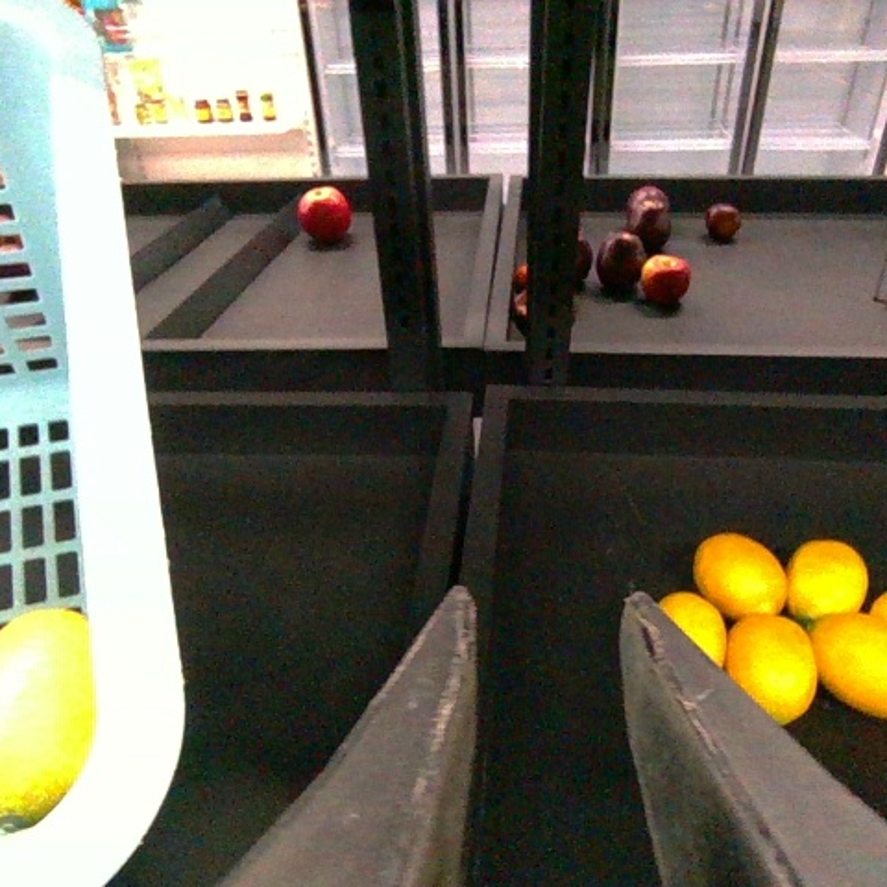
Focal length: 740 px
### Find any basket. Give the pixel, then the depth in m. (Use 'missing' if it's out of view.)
x=2, y=424, 0.361 m

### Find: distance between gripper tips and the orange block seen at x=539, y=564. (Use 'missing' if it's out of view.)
missing

